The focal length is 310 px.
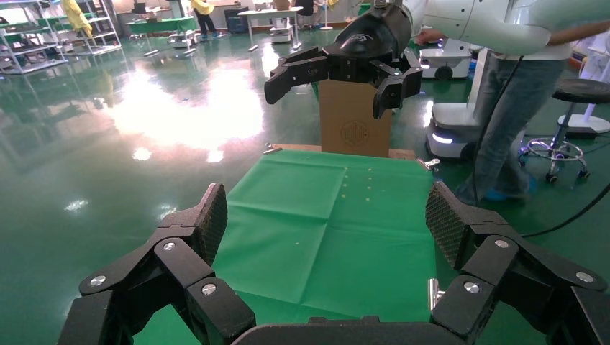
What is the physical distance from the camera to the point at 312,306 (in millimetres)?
614

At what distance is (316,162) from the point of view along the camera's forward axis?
104.7cm

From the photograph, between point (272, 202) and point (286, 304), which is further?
point (272, 202)

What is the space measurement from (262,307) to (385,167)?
61.4cm

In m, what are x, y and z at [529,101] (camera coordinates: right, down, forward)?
(0.982, -0.328, 1.360)

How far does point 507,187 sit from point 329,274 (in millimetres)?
1674

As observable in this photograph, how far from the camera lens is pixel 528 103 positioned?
4.474ft

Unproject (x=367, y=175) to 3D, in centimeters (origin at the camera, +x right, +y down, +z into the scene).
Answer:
(19.6, -0.2, 99.2)

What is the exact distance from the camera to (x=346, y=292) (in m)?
0.64

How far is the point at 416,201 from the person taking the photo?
88.8cm

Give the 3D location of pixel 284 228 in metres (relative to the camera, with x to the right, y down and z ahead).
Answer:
(-0.054, 0.131, 0.789)

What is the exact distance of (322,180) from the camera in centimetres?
96.6

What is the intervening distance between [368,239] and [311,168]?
1.113ft

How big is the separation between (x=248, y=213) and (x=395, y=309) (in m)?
0.43

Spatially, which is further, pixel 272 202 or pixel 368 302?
pixel 272 202

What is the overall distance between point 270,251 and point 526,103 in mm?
1328

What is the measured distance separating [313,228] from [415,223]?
0.871 ft

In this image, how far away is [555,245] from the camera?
5.183 ft

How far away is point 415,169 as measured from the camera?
1.02 meters

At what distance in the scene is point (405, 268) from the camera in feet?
2.28
